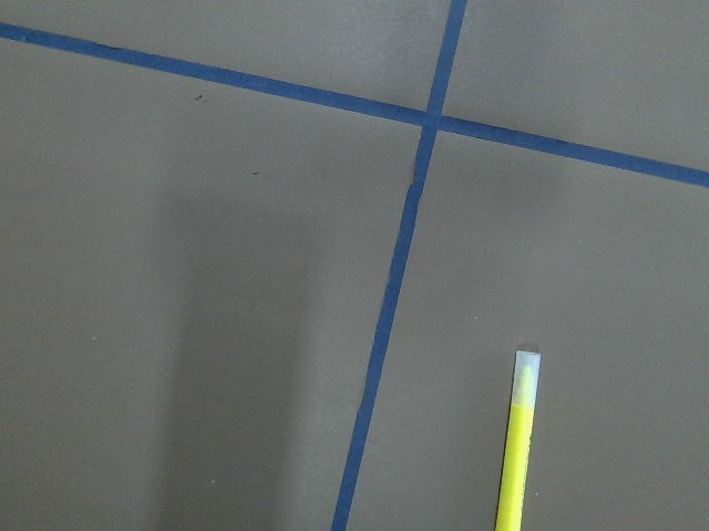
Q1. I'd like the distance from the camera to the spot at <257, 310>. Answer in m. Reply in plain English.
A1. In this image, the depth of the spot at <257, 310> is roughly 0.355 metres.

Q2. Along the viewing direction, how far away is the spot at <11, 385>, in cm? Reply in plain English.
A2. Along the camera's viewing axis, the spot at <11, 385> is 36.2 centimetres out.

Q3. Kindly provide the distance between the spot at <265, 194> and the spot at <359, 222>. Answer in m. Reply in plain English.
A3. The spot at <265, 194> and the spot at <359, 222> are 0.068 metres apart.

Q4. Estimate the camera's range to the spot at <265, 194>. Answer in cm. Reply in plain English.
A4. The estimated depth of the spot at <265, 194> from the camera is 35.2 centimetres.

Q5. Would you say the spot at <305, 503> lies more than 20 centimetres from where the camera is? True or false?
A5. true

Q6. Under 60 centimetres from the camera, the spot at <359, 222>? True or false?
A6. true

